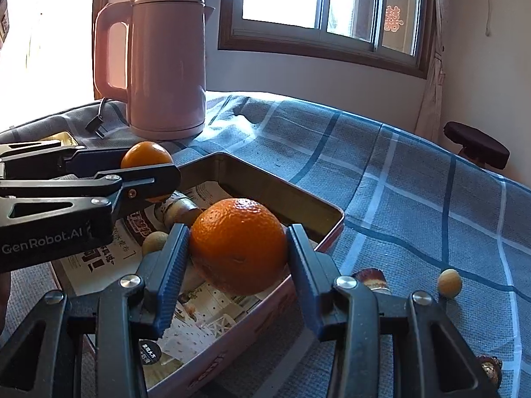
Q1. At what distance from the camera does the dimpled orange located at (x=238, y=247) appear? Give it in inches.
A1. 4.0in.

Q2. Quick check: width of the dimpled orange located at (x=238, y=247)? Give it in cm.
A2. It measures about 4.1cm.

